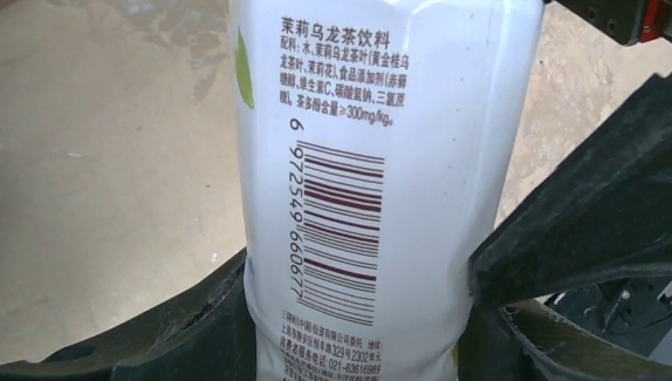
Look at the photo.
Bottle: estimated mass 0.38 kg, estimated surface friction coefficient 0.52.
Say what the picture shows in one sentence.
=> A pale drink bottle with Chinese text on its label is seen close up between dark gripper fingers, above a beige surface.
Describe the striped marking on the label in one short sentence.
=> It is a barcode of dark parallel lines with a row of digits alongside it.
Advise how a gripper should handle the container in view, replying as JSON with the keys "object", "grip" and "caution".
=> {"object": "bottle", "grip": "hold it around the sides with even, moderate pressure", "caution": "avoid squeezing hard, as the walls may dent"}
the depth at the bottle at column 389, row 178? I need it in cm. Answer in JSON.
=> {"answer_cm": 8.1}
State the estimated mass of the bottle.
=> 0.38 kg
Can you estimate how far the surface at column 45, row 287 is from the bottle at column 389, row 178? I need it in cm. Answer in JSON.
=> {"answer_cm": 42.3}
